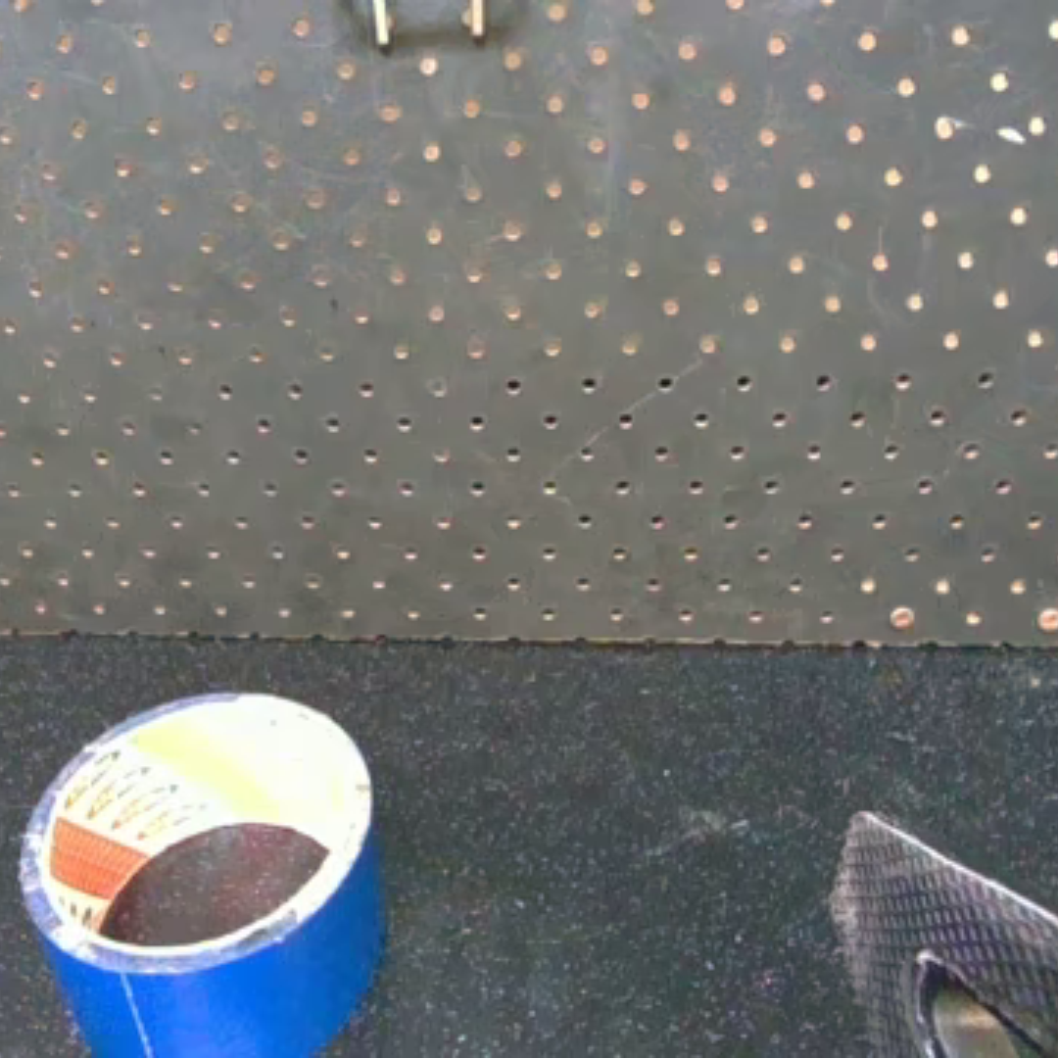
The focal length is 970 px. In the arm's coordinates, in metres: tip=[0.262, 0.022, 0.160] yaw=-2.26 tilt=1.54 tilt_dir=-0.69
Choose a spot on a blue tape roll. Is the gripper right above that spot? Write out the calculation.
Blue tape roll: at (242, 994)
Going straight down, the gripper lands: below the picture
Offset right in the picture: about -0.039 m
Offset up in the picture: about 0.056 m
Picture right, in the arm's axes = (cos(yaw), sin(yaw)) = (cos(-2.26), sin(-2.26)) = (-0.636, -0.772)
Picture up, in the arm's axes = (-sin(yaw), cos(yaw)) = (0.772, -0.636)
Move = offset right * picture right + offset up * picture up = -0.039 * (-0.636, -0.772) + 0.056 * (0.772, -0.636) = (0.068, -0.006) m
Target = tip + move = (0.262, 0.022) + (0.068, -0.006) = (0.330, 0.016) m
Distance to move = sqrt(0.068^2 + (-0.006)^2) = 0.068 m
Lined up (within 0.02 m)? 0.068 >= 0.02, so no
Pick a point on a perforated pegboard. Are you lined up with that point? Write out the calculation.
Perforated pegboard: at (668, 318)
Going straight down, the gripper lands: below the picture
Offset right in the picture: about 0.087 m
Offset up in the picture: about 0.244 m
Picture right, in the arm's axes = (cos(yaw), sin(yaw)) = (cos(-2.26), sin(-2.26)) = (-0.636, -0.772)
Picture up, in the arm's axes = (-sin(yaw), cos(yaw)) = (0.772, -0.636)
Move = offset right * picture right + offset up * picture up = 0.087 * (-0.636, -0.772) + 0.244 * (0.772, -0.636) = (0.133, -0.222) m
Target = tip + move = (0.262, 0.022) + (0.133, -0.222) = (0.395, -0.200) m
Distance to move = sqrt(0.133^2 + (-0.222)^2) = 0.259 m
Lined up (within 0.02 m)? 0.259 >= 0.02, so no
